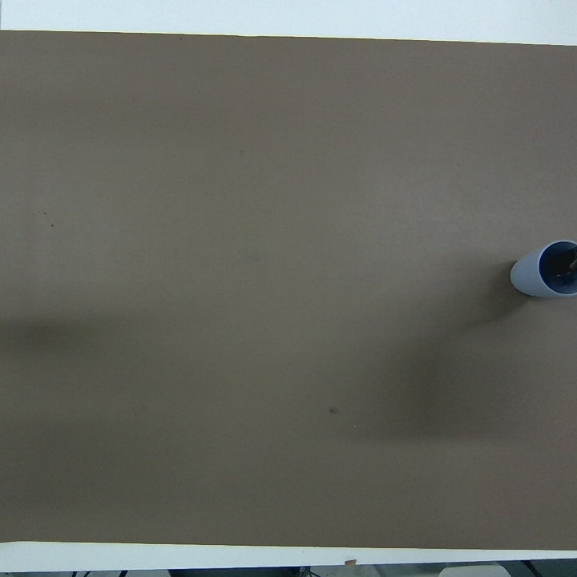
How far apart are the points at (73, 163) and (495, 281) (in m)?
0.692
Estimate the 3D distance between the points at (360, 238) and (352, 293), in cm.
8.8
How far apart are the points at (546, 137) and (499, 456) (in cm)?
51.0
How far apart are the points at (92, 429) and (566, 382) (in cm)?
73.5
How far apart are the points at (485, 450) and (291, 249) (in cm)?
42.8
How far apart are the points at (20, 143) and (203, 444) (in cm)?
55.7
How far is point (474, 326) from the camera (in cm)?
84.7
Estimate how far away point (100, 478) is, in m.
0.822
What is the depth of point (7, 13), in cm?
88.7
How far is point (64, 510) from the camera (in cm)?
81.8
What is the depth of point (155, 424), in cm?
83.6
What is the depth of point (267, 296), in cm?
85.0
